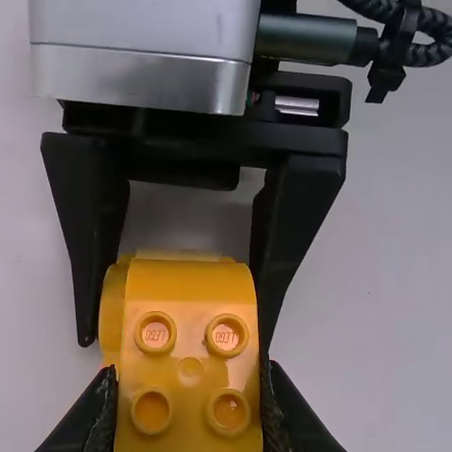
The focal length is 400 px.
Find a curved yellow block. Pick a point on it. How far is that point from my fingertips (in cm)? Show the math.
Where the fingertips would meet: pixel (173, 390), depth ≈ 9.5 cm
Curved yellow block: pixel (188, 437), depth ≈ 8.6 cm
Ahead = object depth - fingertip depth = 8.6 - 9.5 = -0.9 cm
Right of the fingertips ≈ 0.3 cm
Down from the fingertips ≈ 0.7 cm
Straight-line distance = sqrt(ahead^2 + right^2 + down^2) = sqrt((-0.9)^2 + 0.3^2 + 0.7^2) = 1.2 cm
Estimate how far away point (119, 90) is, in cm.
9.5
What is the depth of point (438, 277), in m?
0.189
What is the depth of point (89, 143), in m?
0.132
